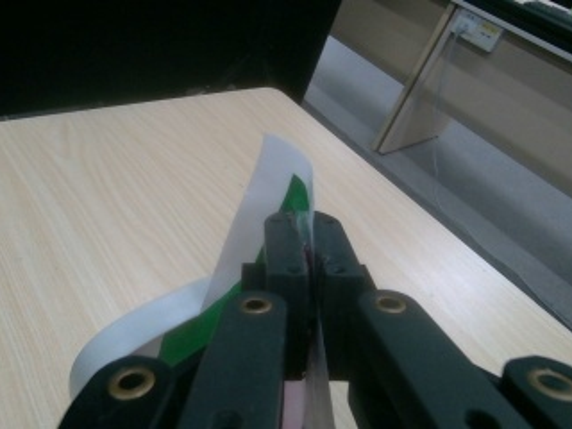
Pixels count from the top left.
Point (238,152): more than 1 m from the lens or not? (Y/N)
N
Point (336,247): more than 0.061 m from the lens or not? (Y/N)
Y
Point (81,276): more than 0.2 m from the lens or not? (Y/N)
Y
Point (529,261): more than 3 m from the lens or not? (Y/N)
N
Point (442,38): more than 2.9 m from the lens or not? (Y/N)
N
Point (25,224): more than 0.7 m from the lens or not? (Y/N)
N
